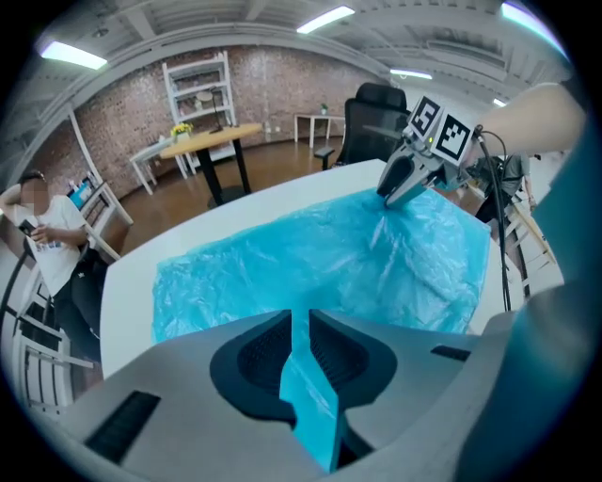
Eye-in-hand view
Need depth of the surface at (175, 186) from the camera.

Its depth is about 1.920 meters.

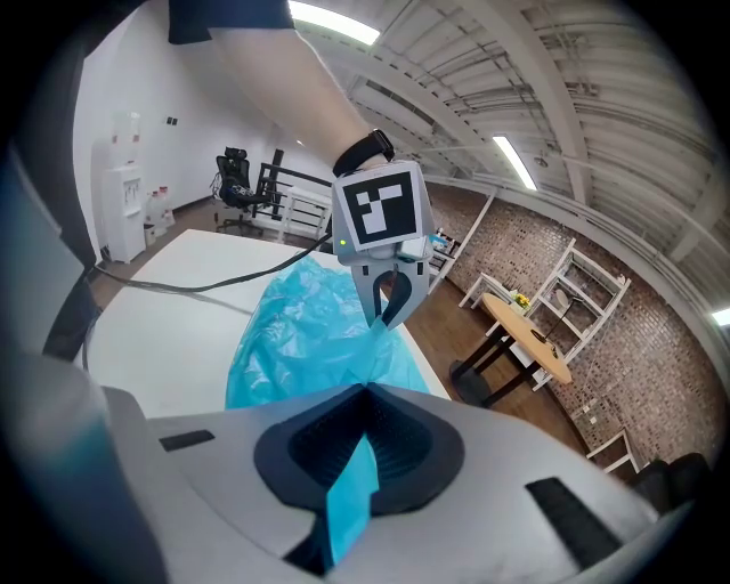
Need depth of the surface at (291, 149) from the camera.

Its depth is about 2.854 meters.

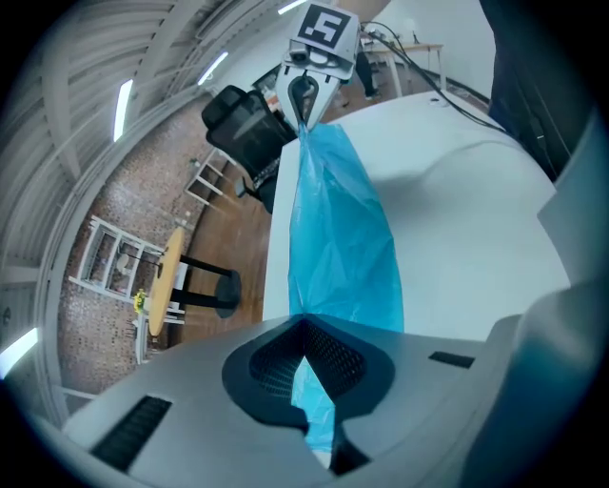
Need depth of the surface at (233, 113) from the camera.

Its depth is about 0.748 meters.

